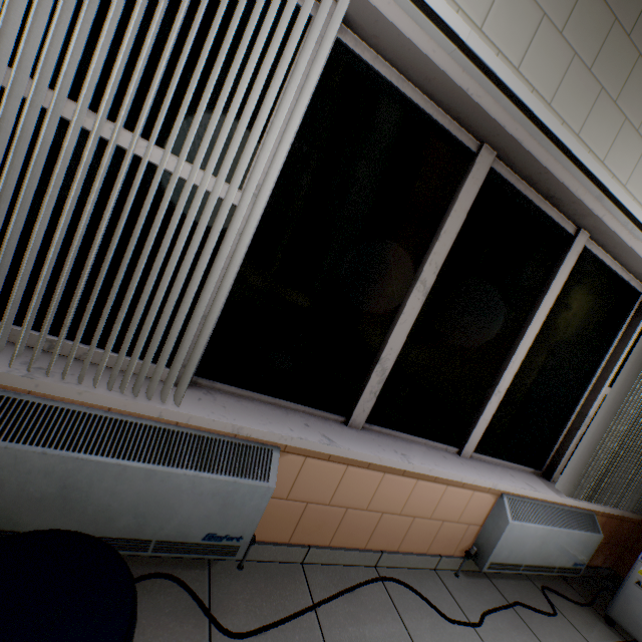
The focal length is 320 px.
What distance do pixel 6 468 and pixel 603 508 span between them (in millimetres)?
3654

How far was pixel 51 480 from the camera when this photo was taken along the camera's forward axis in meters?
1.08

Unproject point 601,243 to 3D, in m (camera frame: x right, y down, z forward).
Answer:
(1.79, -0.50, 2.05)

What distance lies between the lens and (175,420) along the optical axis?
1.21 metres

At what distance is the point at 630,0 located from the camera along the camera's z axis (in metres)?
1.52

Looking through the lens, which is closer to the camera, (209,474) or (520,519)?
(209,474)

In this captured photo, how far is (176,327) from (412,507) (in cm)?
172

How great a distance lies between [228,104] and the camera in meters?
1.25

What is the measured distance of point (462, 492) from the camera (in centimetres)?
204

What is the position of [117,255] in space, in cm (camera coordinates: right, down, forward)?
(-76, -25, 121)

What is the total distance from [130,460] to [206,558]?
0.58 meters

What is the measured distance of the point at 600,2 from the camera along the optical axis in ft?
4.81

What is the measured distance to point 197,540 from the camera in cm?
132

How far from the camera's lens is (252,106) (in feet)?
3.27

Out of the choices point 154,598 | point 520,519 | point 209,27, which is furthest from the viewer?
point 520,519

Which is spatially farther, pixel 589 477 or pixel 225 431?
pixel 589 477

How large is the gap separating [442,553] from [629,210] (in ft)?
7.64

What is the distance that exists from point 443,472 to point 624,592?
190 cm

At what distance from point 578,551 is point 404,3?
3583 millimetres

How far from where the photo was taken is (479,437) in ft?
7.11

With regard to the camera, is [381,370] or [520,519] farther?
[520,519]

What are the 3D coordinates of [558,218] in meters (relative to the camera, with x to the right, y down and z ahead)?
(1.43, -0.62, 1.93)

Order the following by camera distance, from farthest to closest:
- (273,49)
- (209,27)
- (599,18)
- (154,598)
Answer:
(599,18) > (154,598) > (209,27) > (273,49)
